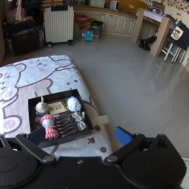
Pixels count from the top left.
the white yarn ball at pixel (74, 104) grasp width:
5 cm
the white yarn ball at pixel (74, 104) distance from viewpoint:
39 cm
